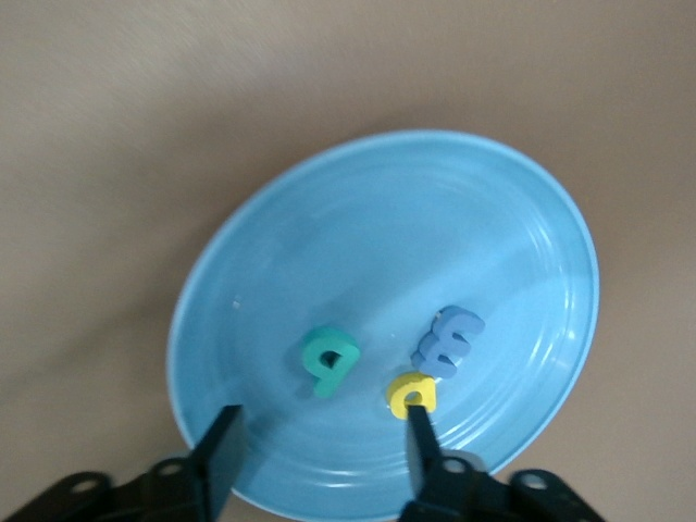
[INFO] gripper advance to level with the blue plate at <393, 227>: 30 mm
[INFO] the blue plate at <393, 227> lateral side relative to the gripper: right
[INFO] vertical TCP jog to the blue plate at <393, 227> in wrist frame: 77 mm up
